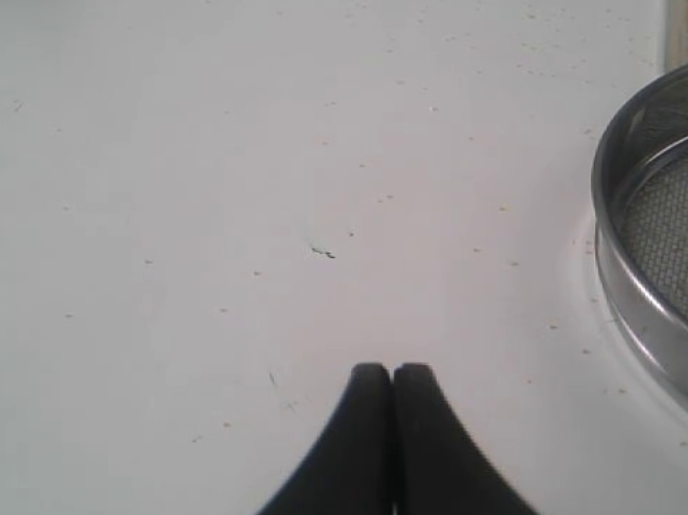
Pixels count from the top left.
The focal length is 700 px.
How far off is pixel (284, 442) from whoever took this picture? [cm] Somewhere near 26.3 centimetres.
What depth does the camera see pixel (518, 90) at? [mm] About 396 millimetres.
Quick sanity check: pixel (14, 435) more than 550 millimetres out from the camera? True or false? False.
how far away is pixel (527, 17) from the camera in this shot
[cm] 44.7 centimetres from the camera.
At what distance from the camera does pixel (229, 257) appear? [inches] 13.2 inches, roughly.
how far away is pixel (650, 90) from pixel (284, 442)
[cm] Just about 21.1 centimetres.
